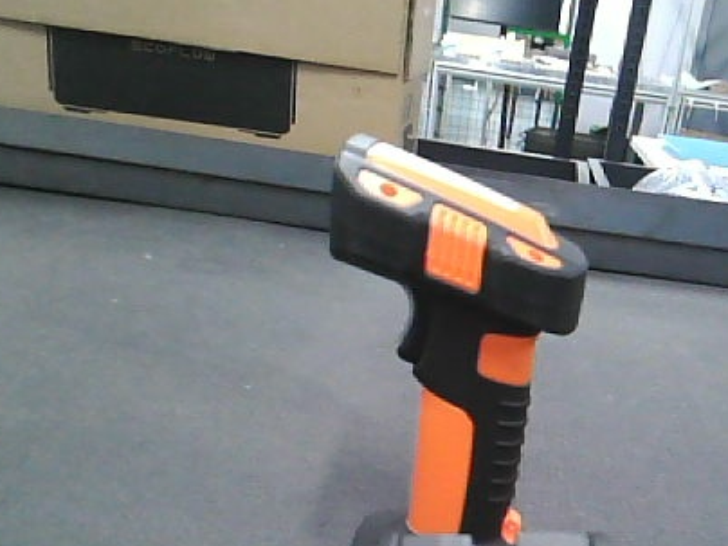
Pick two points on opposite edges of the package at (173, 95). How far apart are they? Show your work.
Actual span ≈ 8.5 cm
Edge pixels: (169, 129), (181, 45)
Apparent span = √((181 - 169)² + (129 - 45)²) = 85 px
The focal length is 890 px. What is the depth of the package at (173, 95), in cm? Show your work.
Depth = focal length · actual span / apparent span = 890 · 8.5 / 85 = 89.0 cm
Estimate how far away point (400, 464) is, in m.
0.493
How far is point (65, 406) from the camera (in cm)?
50.3
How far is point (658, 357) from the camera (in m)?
0.704
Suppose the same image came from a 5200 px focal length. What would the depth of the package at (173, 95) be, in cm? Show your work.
Depth = focal length · actual span / apparent span = 5200 · 8.5 / 85 = 520.0 cm
